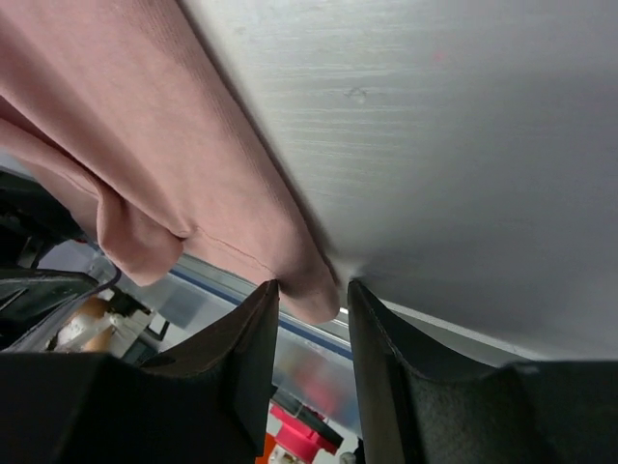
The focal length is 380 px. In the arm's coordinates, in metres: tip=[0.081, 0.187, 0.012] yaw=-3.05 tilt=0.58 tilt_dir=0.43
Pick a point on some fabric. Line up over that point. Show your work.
Fabric: at (121, 116)
Spot straight below the gripper: (313, 283)
Error right in the image ≈ -0.075 m
Error up in the image ≈ 0.050 m
Image right, in the arm's axes = (cos(yaw), sin(yaw)) = (cos(-3.05), sin(-3.05)) = (-0.996, -0.091)
Image up, in the arm's axes = (-sin(yaw), cos(yaw)) = (0.091, -0.996)
Move = error right × image right + error up × image up = -0.075 × (-0.996, -0.091) + 0.050 × (0.091, -0.996) = (0.079, -0.043) m
Goal = tip + move = (0.081, 0.187) + (0.079, -0.043) = (0.160, 0.144) m
Distance to move = √(0.079² + (-0.043)²) = 0.090 m
Lined up to begin with (within 0.02 m)? 0.090 ≥ 0.02, so no
